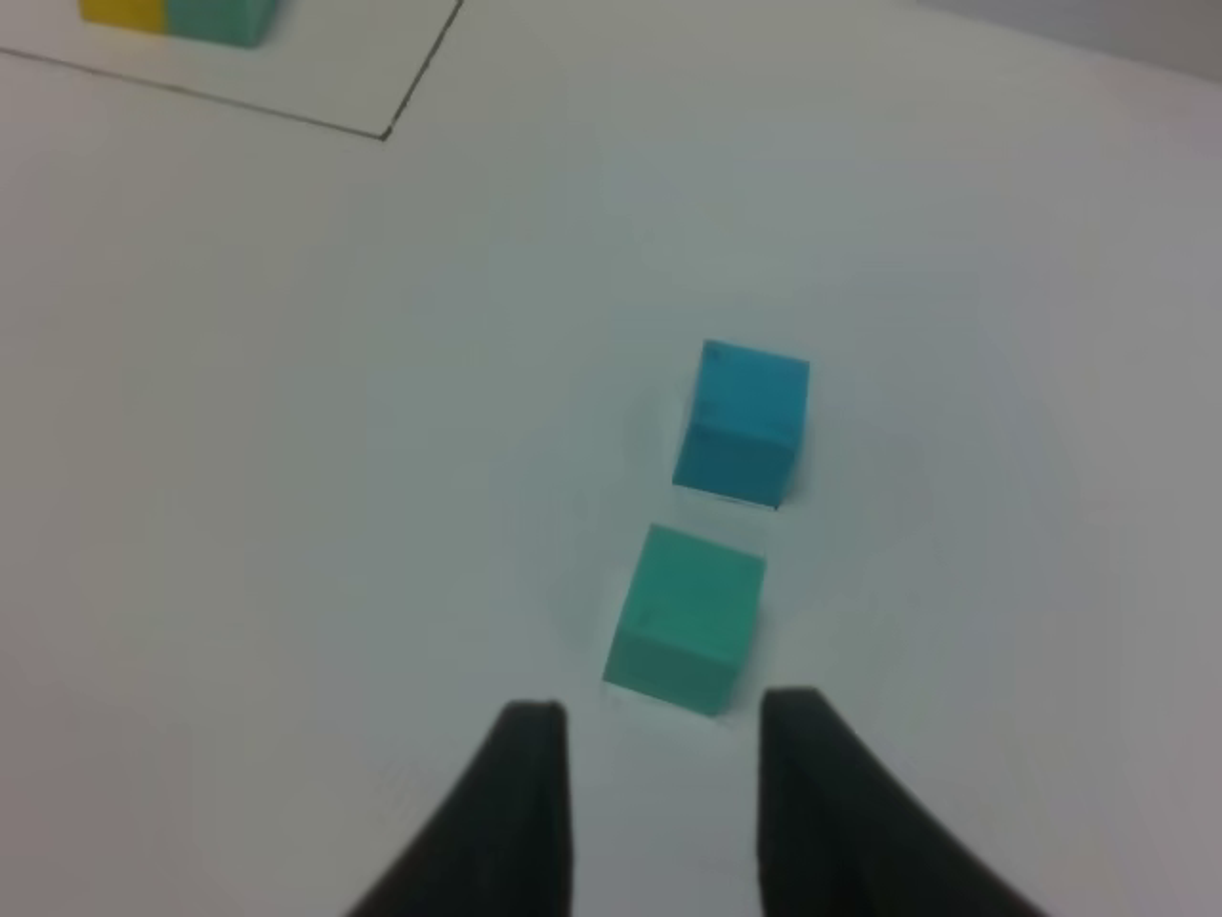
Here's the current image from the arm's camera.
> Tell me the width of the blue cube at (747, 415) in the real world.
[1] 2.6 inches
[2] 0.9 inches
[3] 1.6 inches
[3] 1.6 inches
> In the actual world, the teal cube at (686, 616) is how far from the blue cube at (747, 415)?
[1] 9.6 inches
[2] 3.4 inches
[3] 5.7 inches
[2] 3.4 inches
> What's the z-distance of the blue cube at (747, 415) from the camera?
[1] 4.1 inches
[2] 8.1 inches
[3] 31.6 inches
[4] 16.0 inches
[4] 16.0 inches
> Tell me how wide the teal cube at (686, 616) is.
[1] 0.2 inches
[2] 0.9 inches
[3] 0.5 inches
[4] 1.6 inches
[4] 1.6 inches
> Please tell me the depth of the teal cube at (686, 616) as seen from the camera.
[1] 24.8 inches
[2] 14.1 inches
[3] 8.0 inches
[2] 14.1 inches
